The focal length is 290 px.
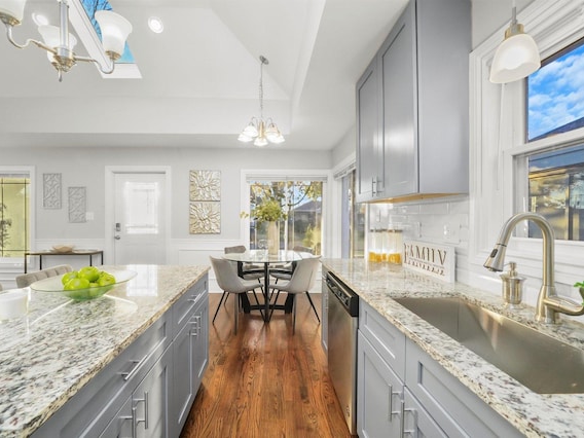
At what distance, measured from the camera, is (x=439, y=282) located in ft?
5.56

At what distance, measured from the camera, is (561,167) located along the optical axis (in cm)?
125

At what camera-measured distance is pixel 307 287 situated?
10.6 feet

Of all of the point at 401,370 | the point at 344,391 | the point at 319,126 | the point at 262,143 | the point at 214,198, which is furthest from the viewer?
the point at 214,198

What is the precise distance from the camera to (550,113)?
4.24 feet

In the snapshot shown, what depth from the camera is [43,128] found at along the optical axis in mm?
3614

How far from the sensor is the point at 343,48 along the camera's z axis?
6.41ft

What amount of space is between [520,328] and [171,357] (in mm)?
1458

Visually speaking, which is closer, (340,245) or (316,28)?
(316,28)

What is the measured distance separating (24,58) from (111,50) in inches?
116

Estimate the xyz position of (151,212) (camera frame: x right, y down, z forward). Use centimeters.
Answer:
(-231, -11, 462)

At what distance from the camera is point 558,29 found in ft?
3.96

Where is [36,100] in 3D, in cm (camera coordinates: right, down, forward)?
(-334, -155, 359)

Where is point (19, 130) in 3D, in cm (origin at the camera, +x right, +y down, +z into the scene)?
(-358, -117, 359)

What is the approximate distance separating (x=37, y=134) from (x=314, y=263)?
403cm

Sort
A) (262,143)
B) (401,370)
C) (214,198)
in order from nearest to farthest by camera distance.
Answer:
(401,370), (262,143), (214,198)

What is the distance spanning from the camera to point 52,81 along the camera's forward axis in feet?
11.6

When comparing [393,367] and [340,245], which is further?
[340,245]

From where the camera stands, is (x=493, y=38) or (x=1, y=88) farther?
(x=1, y=88)

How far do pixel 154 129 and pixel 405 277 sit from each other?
3.53 meters

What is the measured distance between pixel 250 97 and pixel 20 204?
4.21 metres

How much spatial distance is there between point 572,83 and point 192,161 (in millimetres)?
4346

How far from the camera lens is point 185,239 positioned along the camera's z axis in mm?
4607
